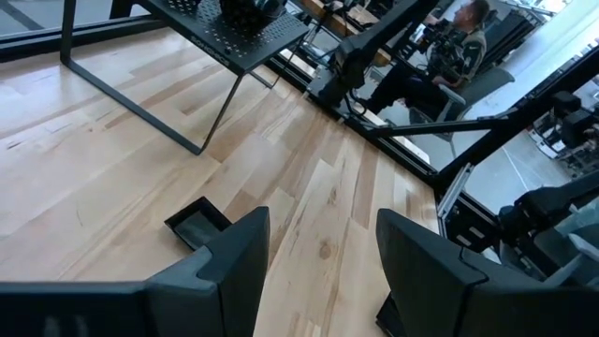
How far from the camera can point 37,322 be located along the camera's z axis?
0.04 meters

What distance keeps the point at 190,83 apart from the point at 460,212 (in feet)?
2.37

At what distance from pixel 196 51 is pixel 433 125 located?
55.5 cm

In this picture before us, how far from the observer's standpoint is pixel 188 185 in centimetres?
39.1

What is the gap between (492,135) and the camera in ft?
2.25

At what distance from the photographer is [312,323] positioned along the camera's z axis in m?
0.36

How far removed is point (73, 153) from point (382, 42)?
610mm

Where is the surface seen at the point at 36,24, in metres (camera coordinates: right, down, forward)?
(-1.365, -0.753, 1.545)

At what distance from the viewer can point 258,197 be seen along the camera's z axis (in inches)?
17.43

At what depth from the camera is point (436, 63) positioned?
1.72 m

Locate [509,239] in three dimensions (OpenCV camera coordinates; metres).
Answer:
(0.566, 0.185, 0.815)

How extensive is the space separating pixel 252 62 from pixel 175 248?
9.17 inches

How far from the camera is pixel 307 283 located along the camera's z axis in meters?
0.39

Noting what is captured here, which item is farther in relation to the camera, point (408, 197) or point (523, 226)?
point (523, 226)

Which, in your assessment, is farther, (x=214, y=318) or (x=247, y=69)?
(x=247, y=69)

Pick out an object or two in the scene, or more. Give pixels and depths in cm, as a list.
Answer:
- square plate [197,223]: 35.5 cm

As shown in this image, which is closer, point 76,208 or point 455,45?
point 76,208

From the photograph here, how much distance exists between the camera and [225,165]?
449mm
